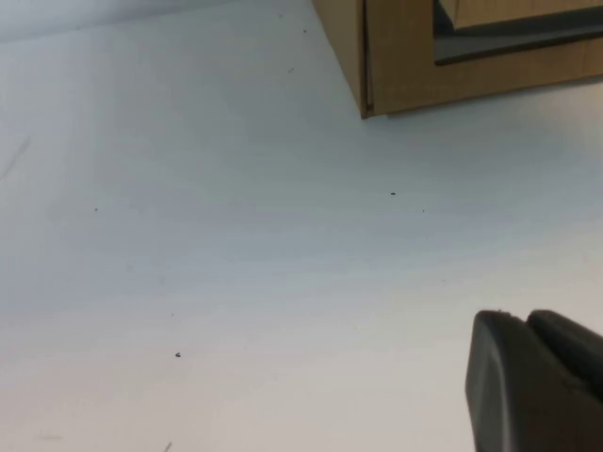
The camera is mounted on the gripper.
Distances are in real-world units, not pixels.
Calculate the distance from the spot at pixel 99,79 to the spot at pixel 78,240. Answer: approx. 259 mm
Calculate the distance from the spot at pixel 217,61 to the spot at pixel 596,244. Answer: approx. 398 mm
Calculate the distance from the spot at pixel 580,145 to the spot at pixel 595,132. Answer: approx. 20 mm
What's the range from the camera to the spot at pixel 598,73? Answer: approx. 443 mm
